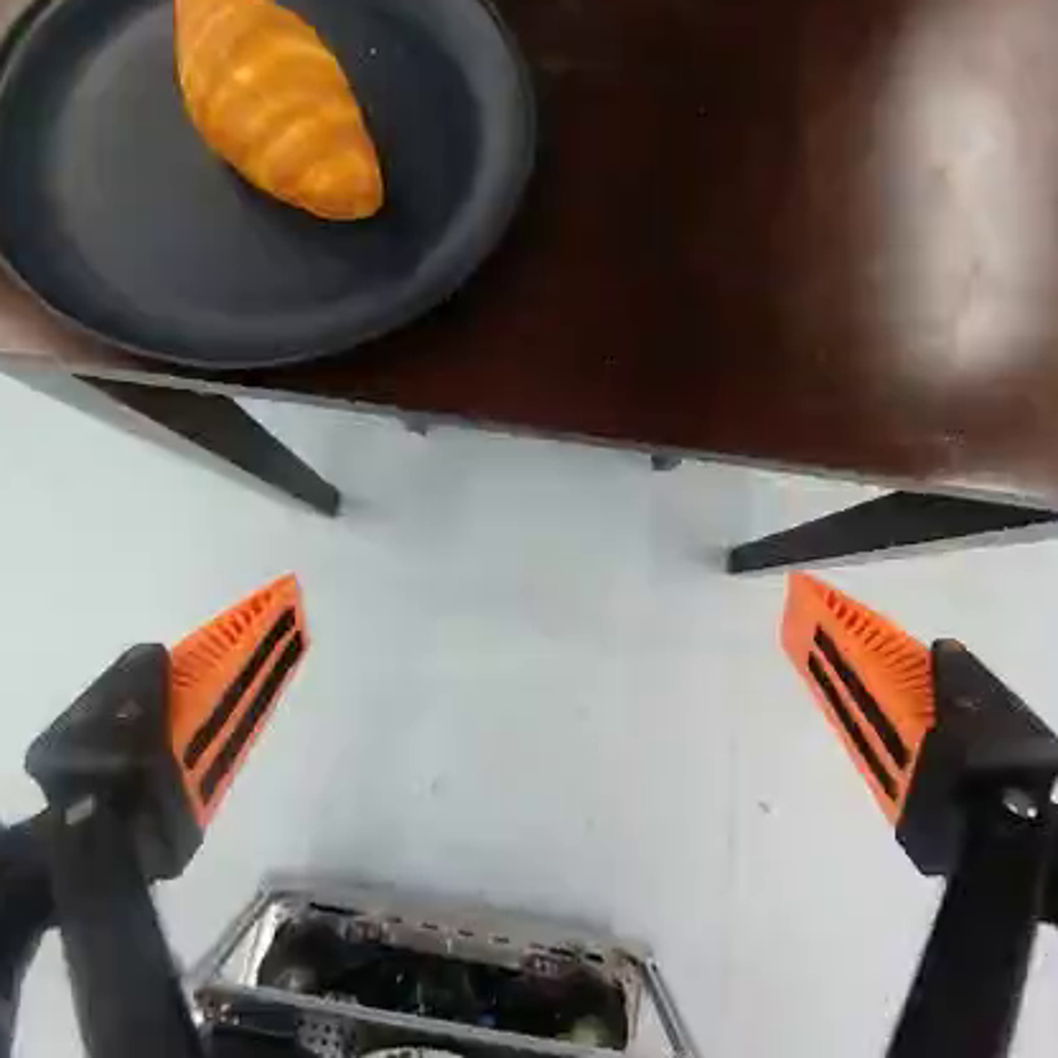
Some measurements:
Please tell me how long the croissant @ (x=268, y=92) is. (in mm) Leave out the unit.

124

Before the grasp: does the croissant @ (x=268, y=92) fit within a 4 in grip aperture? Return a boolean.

True

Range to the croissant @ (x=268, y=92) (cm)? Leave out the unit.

24.4

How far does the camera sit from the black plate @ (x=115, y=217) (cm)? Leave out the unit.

26.7

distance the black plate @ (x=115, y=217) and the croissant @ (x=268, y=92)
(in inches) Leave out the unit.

3.6

